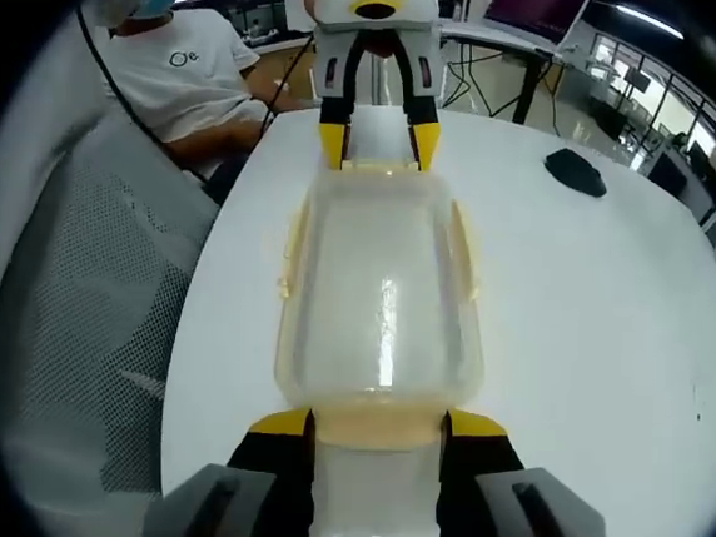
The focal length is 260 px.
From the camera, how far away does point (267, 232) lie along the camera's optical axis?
0.727 ft

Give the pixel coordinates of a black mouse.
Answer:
(577, 172)

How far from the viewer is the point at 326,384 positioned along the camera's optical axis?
0.143 metres

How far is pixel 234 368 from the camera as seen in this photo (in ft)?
0.521

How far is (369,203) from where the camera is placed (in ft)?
0.606

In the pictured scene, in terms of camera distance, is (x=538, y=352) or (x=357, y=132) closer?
(x=538, y=352)

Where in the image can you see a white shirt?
(190,69)

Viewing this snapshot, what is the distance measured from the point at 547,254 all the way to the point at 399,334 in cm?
16.0

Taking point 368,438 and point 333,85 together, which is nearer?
point 368,438

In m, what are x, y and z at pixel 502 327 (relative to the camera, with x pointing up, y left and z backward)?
(-0.041, -0.102, -0.164)

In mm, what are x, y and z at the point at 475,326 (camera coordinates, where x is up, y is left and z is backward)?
(-39, -79, -163)

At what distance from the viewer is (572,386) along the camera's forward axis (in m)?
0.133

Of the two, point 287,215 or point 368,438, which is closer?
point 368,438

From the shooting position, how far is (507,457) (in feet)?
0.186

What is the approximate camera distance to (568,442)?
11.0cm

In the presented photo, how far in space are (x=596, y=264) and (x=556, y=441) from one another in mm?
180

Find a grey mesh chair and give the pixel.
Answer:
[71,326]

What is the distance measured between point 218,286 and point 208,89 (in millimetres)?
562

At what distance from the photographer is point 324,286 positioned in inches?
7.10

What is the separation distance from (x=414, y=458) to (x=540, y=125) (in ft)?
10.139
